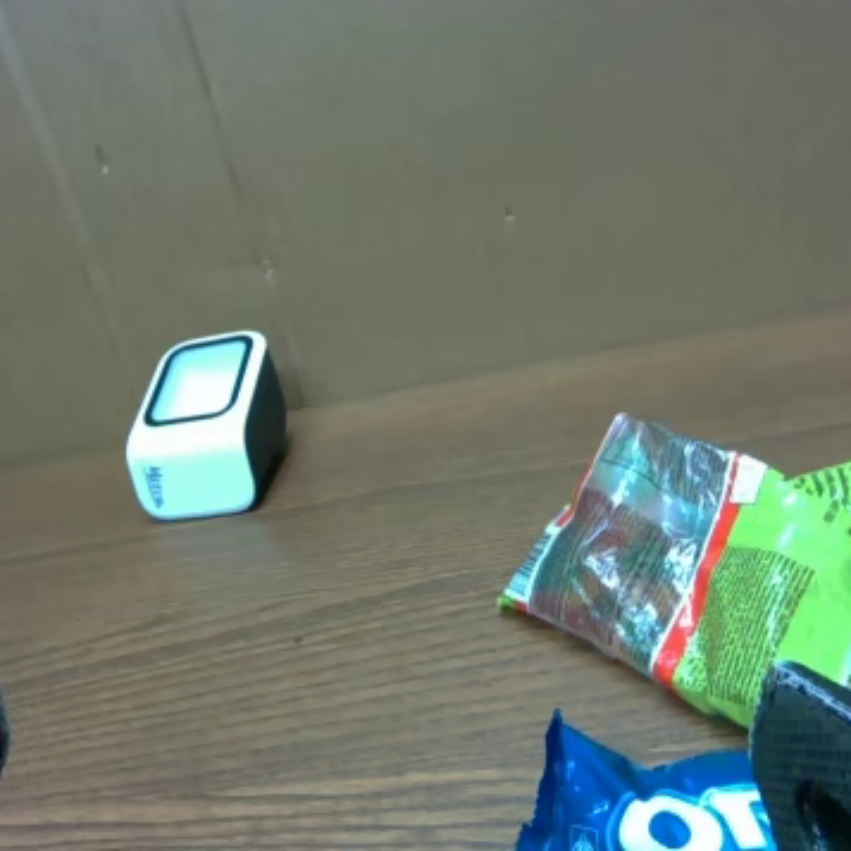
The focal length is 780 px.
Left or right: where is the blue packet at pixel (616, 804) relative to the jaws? Right
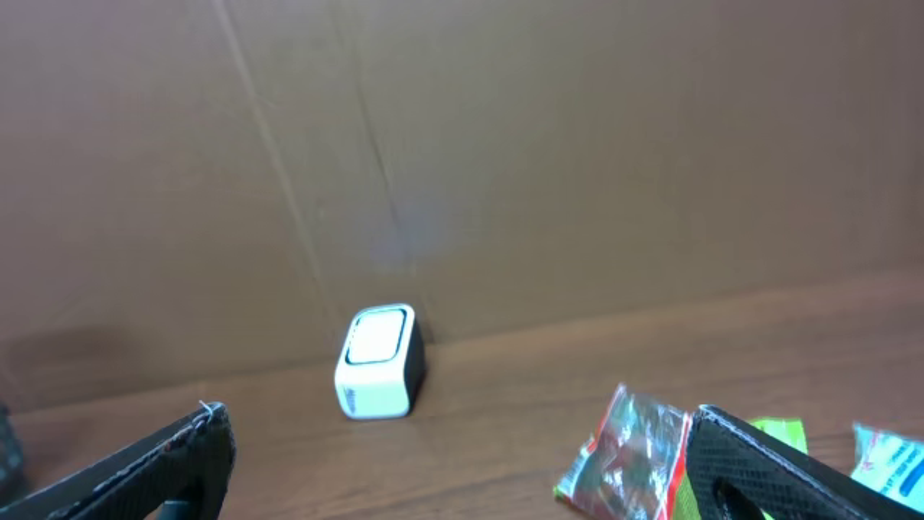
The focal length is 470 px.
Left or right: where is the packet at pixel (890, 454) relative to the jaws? Right
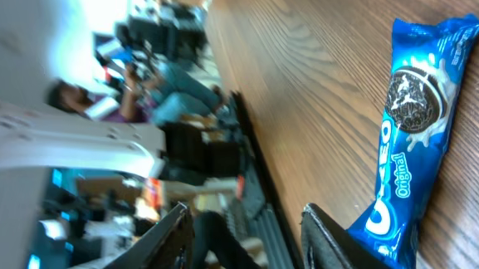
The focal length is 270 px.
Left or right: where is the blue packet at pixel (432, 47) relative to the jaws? Right
